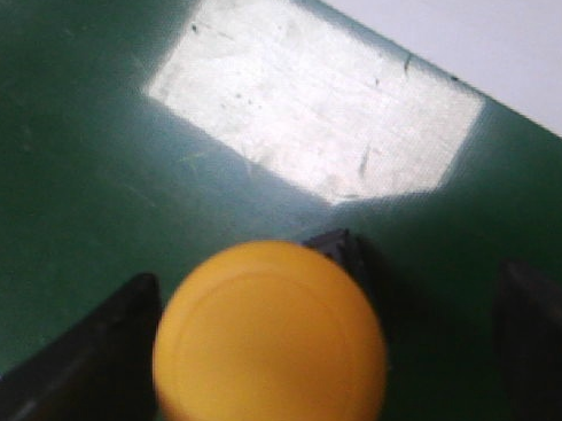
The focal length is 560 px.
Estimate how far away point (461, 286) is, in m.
0.159
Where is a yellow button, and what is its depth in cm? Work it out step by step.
Position in the image: (270, 350)
Edge pixels: (156, 342), (383, 342)
Size in pixels = 383 - 156 = 227 px
Physical size ~ 3.3 cm
Distance from the camera = focal length * physical size / size in pixels = 560 * 3.3 / 227 = 8.1 cm
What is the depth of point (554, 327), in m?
0.088
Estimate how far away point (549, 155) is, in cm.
16.0
